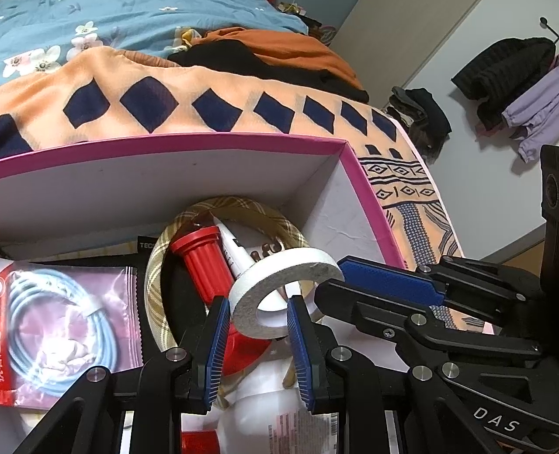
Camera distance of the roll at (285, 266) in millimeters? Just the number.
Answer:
112
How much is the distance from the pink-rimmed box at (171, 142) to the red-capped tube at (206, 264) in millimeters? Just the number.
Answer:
79
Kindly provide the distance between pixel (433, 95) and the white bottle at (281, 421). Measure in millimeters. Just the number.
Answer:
1738
